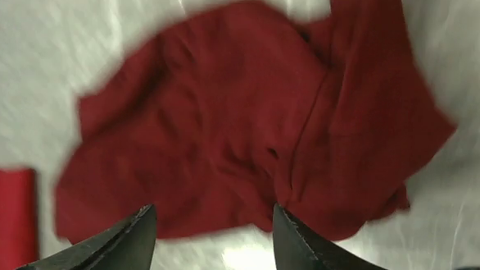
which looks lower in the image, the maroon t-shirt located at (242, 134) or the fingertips the fingertips
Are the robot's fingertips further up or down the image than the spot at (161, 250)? up
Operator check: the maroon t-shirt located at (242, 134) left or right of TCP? right
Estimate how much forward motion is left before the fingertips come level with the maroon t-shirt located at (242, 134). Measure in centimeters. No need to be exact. approximately 12 cm
